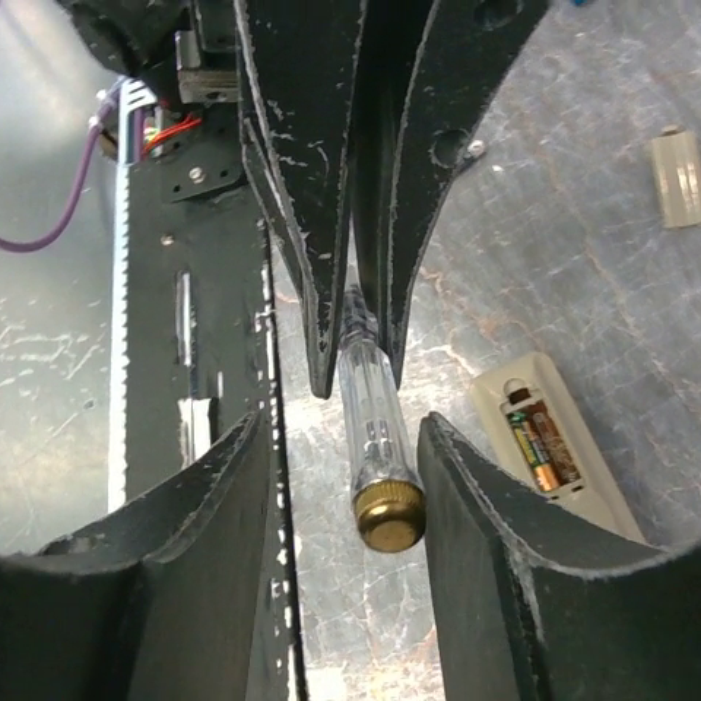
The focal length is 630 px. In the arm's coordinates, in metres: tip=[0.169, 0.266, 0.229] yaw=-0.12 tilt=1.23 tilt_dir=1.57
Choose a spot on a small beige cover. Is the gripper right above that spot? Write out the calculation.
Small beige cover: pixel (681, 178)
Going straight down, the gripper lands at: (474, 503)
Offset right in the picture ≈ 0.129 m
Offset up in the picture ≈ 0.176 m
Picture right, in the arm's axes = (cos(yaw), sin(yaw)) = (cos(-0.12), sin(-0.12)) = (0.993, -0.120)
Picture up, in the arm's axes = (-sin(yaw), cos(yaw)) = (0.120, 0.993)
Move = offset right × picture right + offset up × picture up = 0.129 × (0.993, -0.120) + 0.176 × (0.120, 0.993) = (0.149, 0.159) m
Target = tip + move = (0.169, 0.266) + (0.149, 0.159) = (0.318, 0.425) m
Length of the move = √(0.149² + 0.159²) = 0.218 m
Lined up (within 0.02 m)? 0.218 ≥ 0.02, so no
